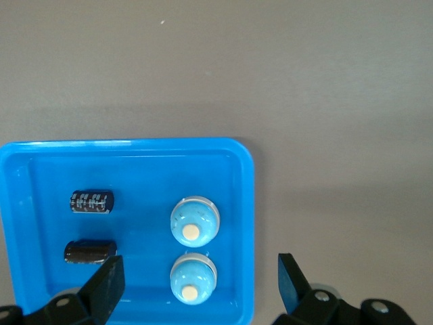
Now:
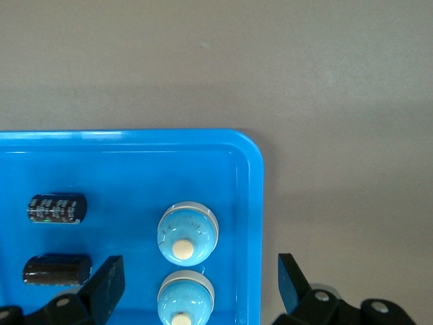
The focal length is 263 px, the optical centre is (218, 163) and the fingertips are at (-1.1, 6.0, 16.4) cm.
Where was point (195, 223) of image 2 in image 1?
[200, 212]
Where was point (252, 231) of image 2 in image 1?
[246, 221]
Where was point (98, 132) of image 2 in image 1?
[123, 141]
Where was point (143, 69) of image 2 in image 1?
[160, 91]
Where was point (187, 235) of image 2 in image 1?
[194, 221]
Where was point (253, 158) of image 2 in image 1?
[245, 160]
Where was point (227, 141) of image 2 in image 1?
[225, 147]
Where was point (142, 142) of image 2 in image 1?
[157, 148]
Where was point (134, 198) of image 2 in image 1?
[152, 193]
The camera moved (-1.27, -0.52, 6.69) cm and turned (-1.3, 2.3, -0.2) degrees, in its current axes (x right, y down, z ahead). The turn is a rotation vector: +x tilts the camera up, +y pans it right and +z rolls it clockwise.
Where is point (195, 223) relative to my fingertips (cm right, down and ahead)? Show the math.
Same point in image 1: (200, 212)
Lens distortion: small
Corrected for the turn = (200, 212) rotated by (1.3, -2.3, 0.2) degrees = (189, 206)
Parallax in y = 206 - 223 = -17 px
Pixels from centre = 206 - 163 = 43 px
Depth = (focal length · move down - pixels from centre · move ahead) / parallax = (263 · (-0.52) - 43 · 6.69) / (-17) = (-136.76 - 287.67) / (-17) = -424.43 / (-17) = 25.0 cm
Right of the camera = (x - centre x) · depth / focal length = (195 - 218) · 25.0 / 263 = -2.2 cm
Down from the camera = (y - centre y) · depth / focal length = (223 - 163) · 25.0 / 263 = 5.7 cm
Offset = (right, down, depth) - fingertips = (-2.2, 5.7, 25.0) - (-1.1, 6.0, 16.4) = (-1.1, -0.3, 8.6) cm
Between the fingers? no
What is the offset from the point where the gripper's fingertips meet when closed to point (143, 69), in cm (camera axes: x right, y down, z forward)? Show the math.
Same point in image 1: (160, 91)
Lens distortion: small
Corrected for the turn = (160, 91) rotated by (1.3, -2.3, 0.2) degrees = (149, 84)
Parallax in y = 84 - 69 = 15 px
Pixels from centre = 84 - 163 = -79 px
Depth = (focal length · move down - pixels from centre · move ahead) / parallax = (263 · (-0.52) - (-79) · 6.69) / 15 = (-136.76 - (-528.51)) / 15 = 391.75 / 15 = 26.1 cm
Right of the camera = (x - centre x) · depth / focal length = (143 - 218) · 26.1 / 263 = -7.4 cm
Down from the camera = (y - centre y) · depth / focal length = (69 - 163) · 26.1 / 263 = -9.3 cm
Offset = (right, down, depth) - fingertips = (-7.4, -9.3, 26.1) - (-1.1, 6.0, 16.4) = (-6.3, -15.3, 9.7) cm
Between the fingers? no
